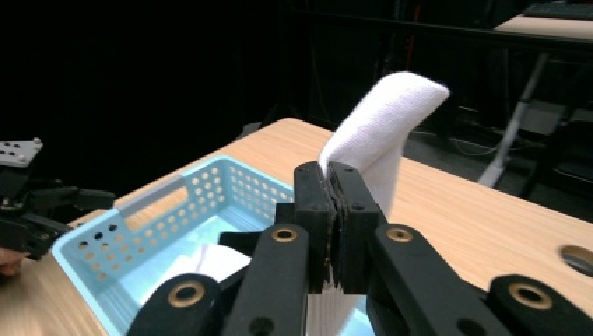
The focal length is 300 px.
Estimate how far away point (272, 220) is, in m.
0.391
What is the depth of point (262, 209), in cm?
39.5
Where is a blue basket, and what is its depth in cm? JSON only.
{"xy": [116, 254], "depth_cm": 33.0}
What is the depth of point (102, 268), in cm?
32.2
